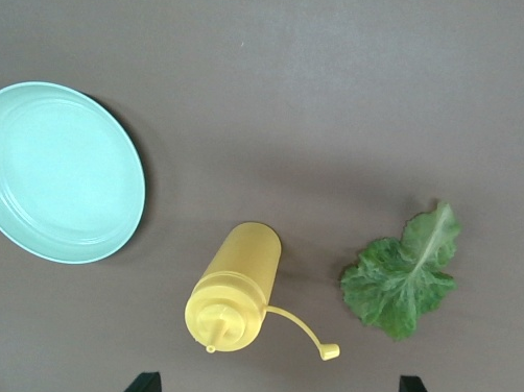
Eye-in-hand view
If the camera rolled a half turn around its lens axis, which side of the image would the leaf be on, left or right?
left

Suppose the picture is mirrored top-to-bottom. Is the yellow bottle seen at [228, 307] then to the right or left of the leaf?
left

